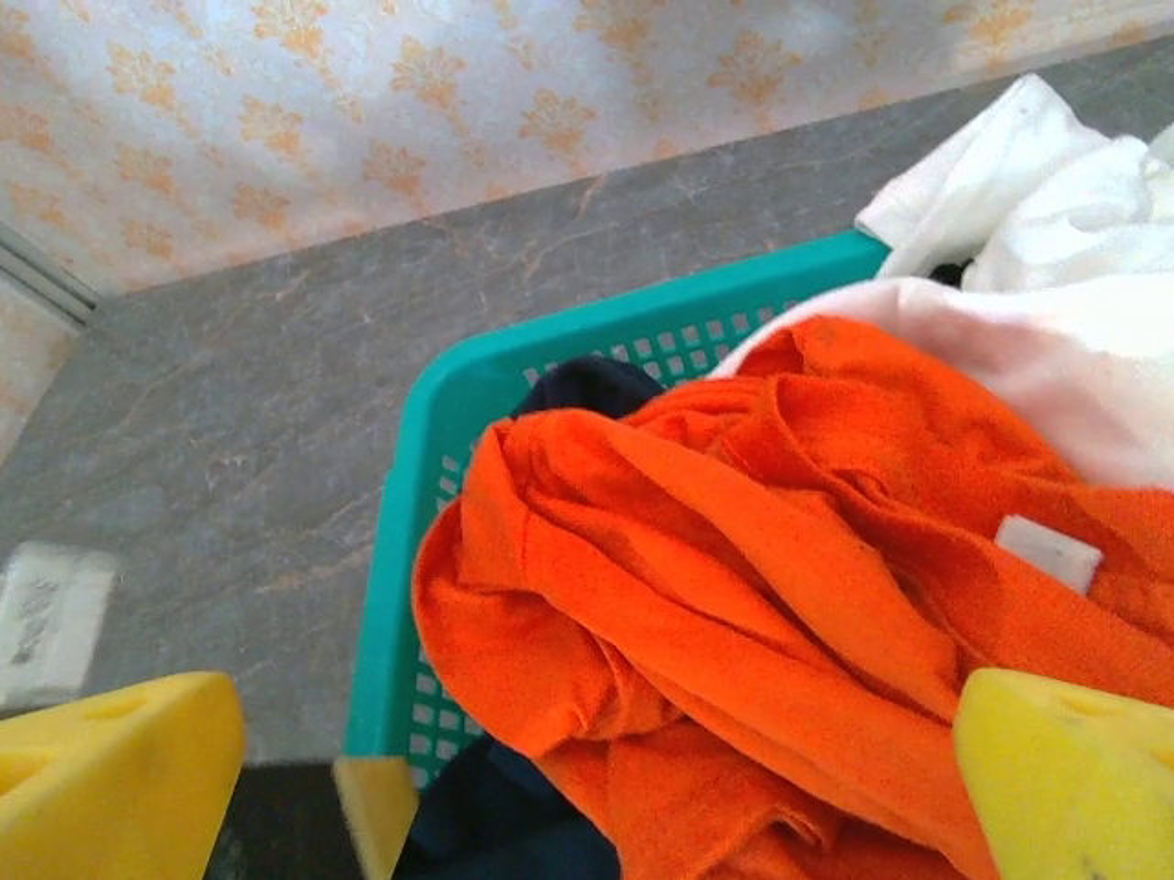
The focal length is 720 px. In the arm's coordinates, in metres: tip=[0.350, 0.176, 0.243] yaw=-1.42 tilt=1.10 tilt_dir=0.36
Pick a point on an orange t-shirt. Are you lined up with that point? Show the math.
Orange t-shirt: at (719, 604)
Going straight down, the gripper lands at: (750, 798)
Error right in the image ~ 0.002 m
Error up in the image ~ 0.039 m
Image right, in the arm's axes = (cos(yaw), sin(yaw)) = (cos(-1.42), sin(-1.42)) = (0.150, -0.989)
Image up, in the arm's axes = (-sin(yaw), cos(yaw)) = (0.989, 0.150)
Move = error right * image right + error up * image up = 0.002 * (0.150, -0.989) + 0.039 * (0.989, 0.150) = (0.039, 0.004) m
New position = tip + move = (0.350, 0.176) + (0.039, 0.004) = (0.389, 0.180) m
Distance to move = sqrt(0.039**2 + 0.004**2) = 0.039 m
Lined up (within 0.02 m)? 0.039 >= 0.02, so no
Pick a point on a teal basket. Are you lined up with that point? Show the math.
Teal basket: at (674, 329)
Going straight down, the gripper lands at: (750, 798)
Error right in the image ~ -0.017 m
Error up in the image ~ 0.184 m
Image right, in the arm's axes = (cos(yaw), sin(yaw)) = (cos(-1.42), sin(-1.42)) = (0.150, -0.989)
Image up, in the arm's axes = (-sin(yaw), cos(yaw)) = (0.989, 0.150)
Move = error right * image right + error up * image up = -0.017 * (0.150, -0.989) + 0.184 * (0.989, 0.150) = (0.179, 0.044) m
New position = tip + move = (0.350, 0.176) + (0.179, 0.044) = (0.529, 0.220) m
Distance to move = sqrt(0.179**2 + 0.044**2) = 0.184 m
Lined up (within 0.02 m)? 0.184 >= 0.02, so no
